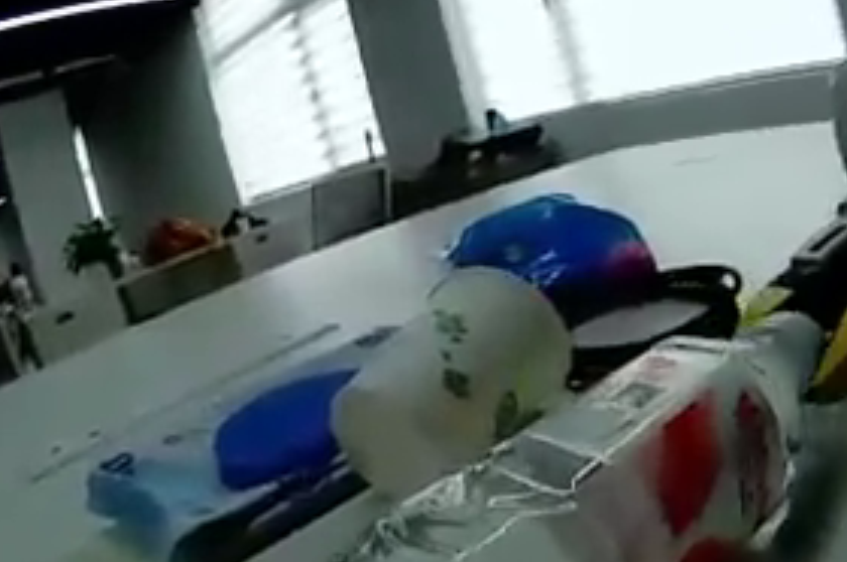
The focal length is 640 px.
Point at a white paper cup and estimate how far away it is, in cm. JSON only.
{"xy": [476, 367], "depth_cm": 23.5}
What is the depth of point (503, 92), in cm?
316.3
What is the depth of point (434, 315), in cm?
25.8
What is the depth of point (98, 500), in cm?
26.8
